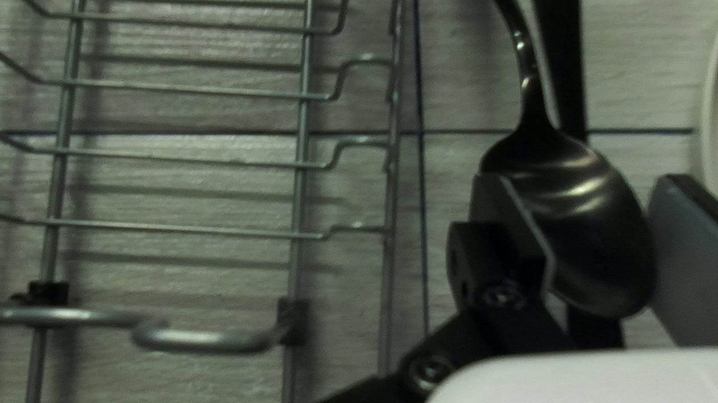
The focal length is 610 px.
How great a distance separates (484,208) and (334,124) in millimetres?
108

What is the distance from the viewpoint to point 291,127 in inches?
9.49

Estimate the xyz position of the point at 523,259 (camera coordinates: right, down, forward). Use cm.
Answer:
(3.2, 1.2, 12.2)

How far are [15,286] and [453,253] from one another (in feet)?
0.561

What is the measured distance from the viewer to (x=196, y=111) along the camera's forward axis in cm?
24.0

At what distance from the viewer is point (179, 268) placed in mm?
230

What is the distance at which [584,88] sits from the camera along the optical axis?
0.820 ft

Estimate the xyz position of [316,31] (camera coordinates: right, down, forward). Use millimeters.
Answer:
(-17, -66, 240)

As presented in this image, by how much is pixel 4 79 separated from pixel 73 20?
3.6cm

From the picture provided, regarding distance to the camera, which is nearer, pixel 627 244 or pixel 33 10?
pixel 627 244

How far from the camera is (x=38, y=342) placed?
21.0 centimetres

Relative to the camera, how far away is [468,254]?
13.7 cm

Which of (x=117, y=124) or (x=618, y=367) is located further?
(x=117, y=124)

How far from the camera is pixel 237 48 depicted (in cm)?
24.4

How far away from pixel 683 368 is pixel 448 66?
0.601 feet

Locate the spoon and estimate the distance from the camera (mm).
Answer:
[578, 220], 150 mm

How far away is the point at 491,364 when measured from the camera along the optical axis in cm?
8.4

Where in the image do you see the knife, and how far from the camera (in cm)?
[555, 7], 25.4 cm

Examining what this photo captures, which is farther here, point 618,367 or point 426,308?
point 426,308
